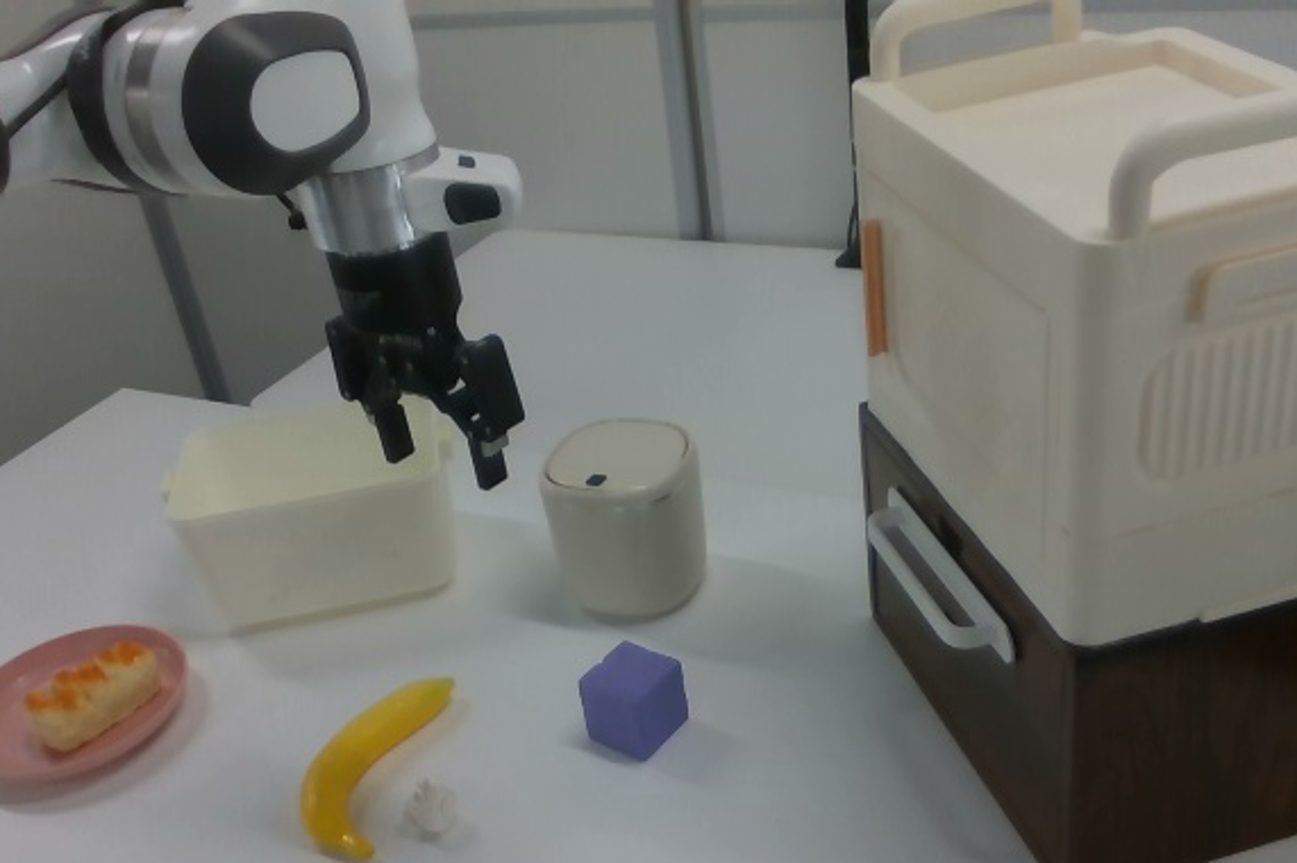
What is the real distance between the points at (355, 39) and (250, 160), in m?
0.101
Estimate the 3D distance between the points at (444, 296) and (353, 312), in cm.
5.6
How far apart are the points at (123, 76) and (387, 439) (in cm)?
30.3
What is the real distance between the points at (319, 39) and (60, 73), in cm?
14.2
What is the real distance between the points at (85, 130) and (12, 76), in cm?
4.2
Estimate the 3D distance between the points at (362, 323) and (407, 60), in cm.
15.7
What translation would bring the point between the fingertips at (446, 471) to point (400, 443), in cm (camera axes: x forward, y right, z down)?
2.1, -3.5, -2.0
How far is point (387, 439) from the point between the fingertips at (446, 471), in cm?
4.9
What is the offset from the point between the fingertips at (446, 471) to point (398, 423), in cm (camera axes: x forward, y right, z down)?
1.5, -3.5, -3.4
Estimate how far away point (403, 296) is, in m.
0.829
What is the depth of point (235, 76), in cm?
68.3
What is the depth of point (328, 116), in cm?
72.4
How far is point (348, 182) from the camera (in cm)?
78.6
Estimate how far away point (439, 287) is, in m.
0.841
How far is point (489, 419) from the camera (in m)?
0.853
